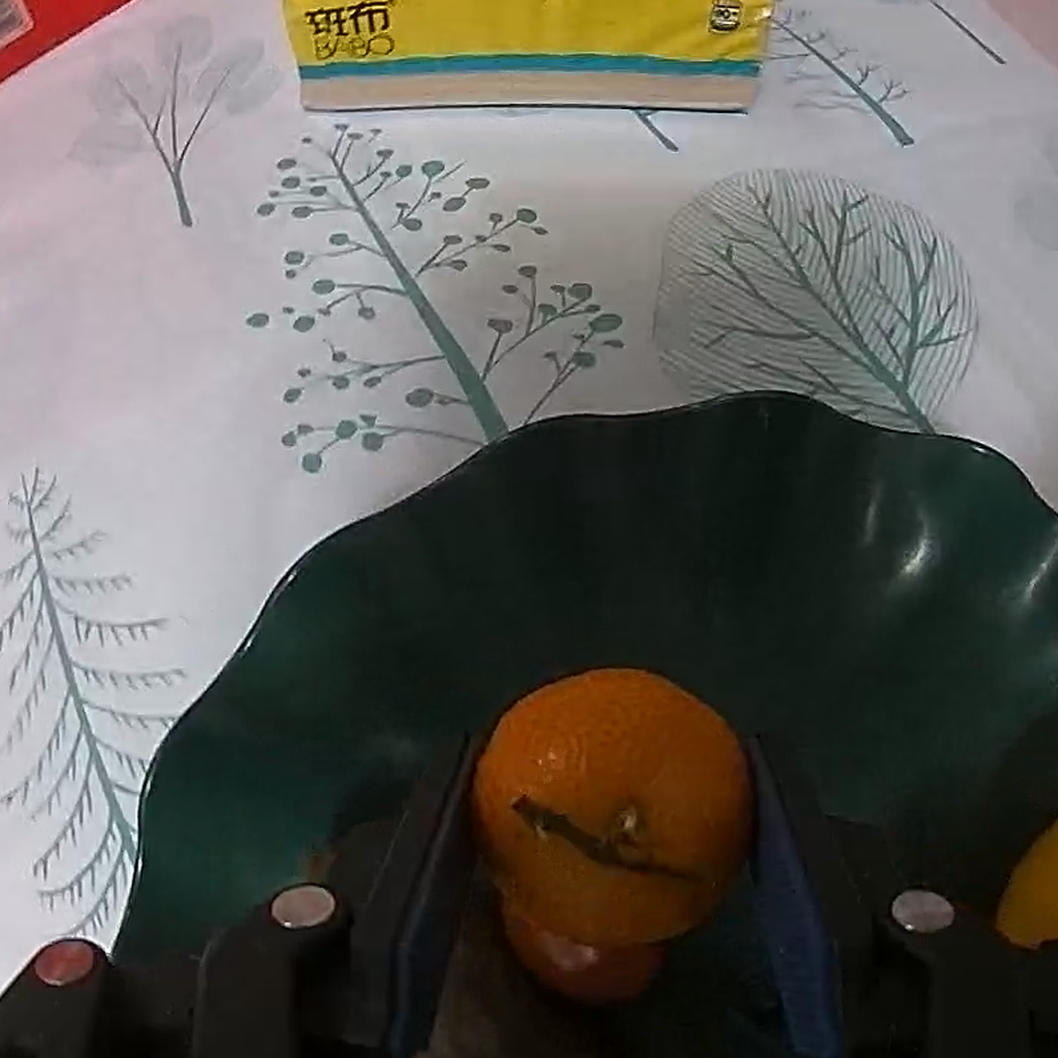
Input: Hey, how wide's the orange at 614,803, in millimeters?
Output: I'd say 36 millimeters.
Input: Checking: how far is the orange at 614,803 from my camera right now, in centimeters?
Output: Somewhere near 9.7 centimeters.
